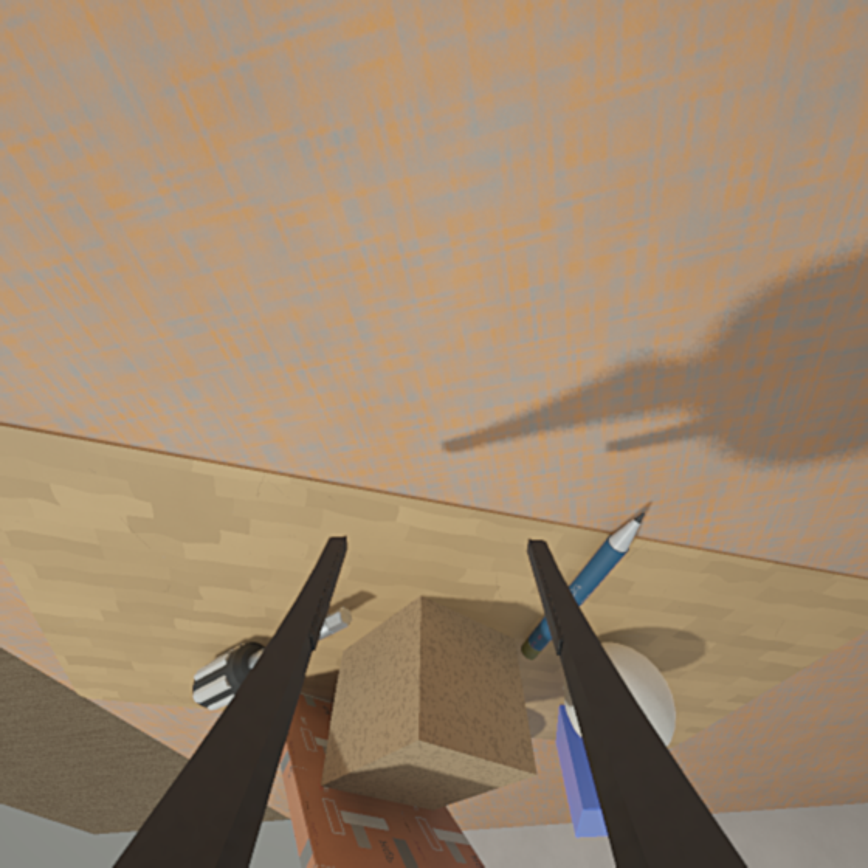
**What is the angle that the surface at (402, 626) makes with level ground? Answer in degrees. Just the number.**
90

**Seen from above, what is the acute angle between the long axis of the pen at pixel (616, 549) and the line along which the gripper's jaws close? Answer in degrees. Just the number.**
74

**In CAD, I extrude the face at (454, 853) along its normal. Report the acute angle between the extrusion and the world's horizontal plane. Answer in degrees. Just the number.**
46

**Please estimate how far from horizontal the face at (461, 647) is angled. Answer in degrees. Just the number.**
90

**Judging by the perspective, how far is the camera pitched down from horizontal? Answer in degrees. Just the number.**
54

